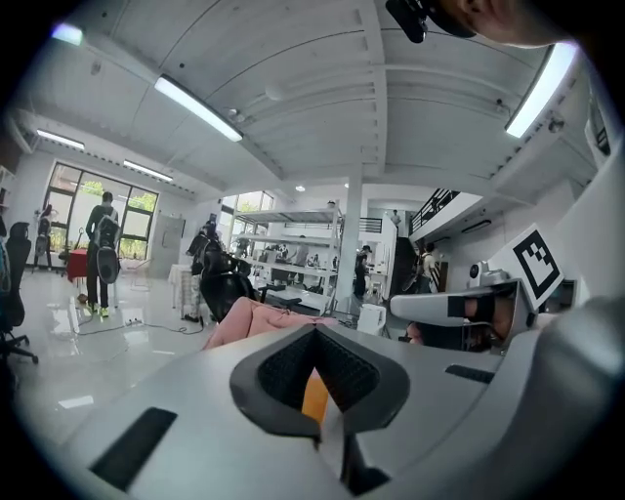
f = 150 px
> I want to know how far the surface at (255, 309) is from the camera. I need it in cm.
around 82.7 centimetres
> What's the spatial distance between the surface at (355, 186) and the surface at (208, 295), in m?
around 2.428 metres
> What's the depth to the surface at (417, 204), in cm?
around 564.2 centimetres
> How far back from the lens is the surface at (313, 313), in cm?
around 189.0 centimetres
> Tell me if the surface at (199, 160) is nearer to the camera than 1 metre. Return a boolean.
false
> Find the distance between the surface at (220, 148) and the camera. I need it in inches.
around 81.6 inches
